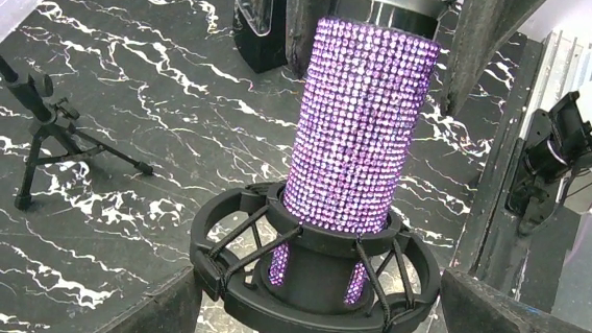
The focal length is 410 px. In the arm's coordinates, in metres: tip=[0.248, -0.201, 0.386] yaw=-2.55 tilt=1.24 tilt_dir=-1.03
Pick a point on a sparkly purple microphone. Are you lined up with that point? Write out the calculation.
Sparkly purple microphone: at (316, 302)
Spot straight below the gripper: (320, 277)
Gap right in the image ≈ -0.002 m
Gap up in the image ≈ -0.010 m
Image right, in the arm's axes = (cos(yaw), sin(yaw)) = (cos(-2.55), sin(-2.55)) = (-0.830, -0.558)
Image up, in the arm's axes = (-sin(yaw), cos(yaw)) = (0.558, -0.830)
Move = gap right * image right + gap up * image up = -0.002 * (-0.830, -0.558) + (-0.010) * (0.558, -0.830) = (-0.004, 0.009) m
Target = tip + move = (0.248, -0.201) + (-0.004, 0.009) = (0.244, -0.192) m
Distance to move = sqrt((-0.004)^2 + 0.009^2) = 0.010 m
Lined up (within 0.02 m)? 0.010 < 0.02, so yes
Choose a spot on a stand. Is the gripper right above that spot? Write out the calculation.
Stand: at (56, 119)
Spot straight below the gripper: (320, 277)
Gap right in the image ≈ -0.256 m
Gap up in the image ≈ 0.231 m
Image right, in the arm's axes = (cos(yaw), sin(yaw)) = (cos(-2.55), sin(-2.55)) = (-0.830, -0.558)
Image up, in the arm's axes = (-sin(yaw), cos(yaw)) = (0.558, -0.830)
Move = gap right * image right + gap up * image up = -0.256 * (-0.830, -0.558) + 0.231 * (0.558, -0.830) = (0.341, -0.049) m
Target = tip + move = (0.248, -0.201) + (0.341, -0.049) = (0.589, -0.250) m
Distance to move = sqrt(0.341^2 + (-0.049)^2) = 0.345 m
Lined up (within 0.02 m)? 0.345 >= 0.02, so no
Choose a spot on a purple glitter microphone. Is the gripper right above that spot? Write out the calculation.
Purple glitter microphone: at (369, 72)
Spot straight below the gripper: (320, 277)
Gap right in the image ≈ 0.007 m
Gap up in the image ≈ 0.047 m
Image right, in the arm's axes = (cos(yaw), sin(yaw)) = (cos(-2.55), sin(-2.55)) = (-0.830, -0.558)
Image up, in the arm's axes = (-sin(yaw), cos(yaw)) = (0.558, -0.830)
Move = gap right * image right + gap up * image up = 0.007 * (-0.830, -0.558) + 0.047 * (0.558, -0.830) = (0.020, -0.043) m
Target = tip + move = (0.248, -0.201) + (0.020, -0.043) = (0.268, -0.244) m
Distance to move = sqrt(0.020^2 + (-0.043)^2) = 0.047 m
Lined up (within 0.02 m)? 0.047 >= 0.02, so no
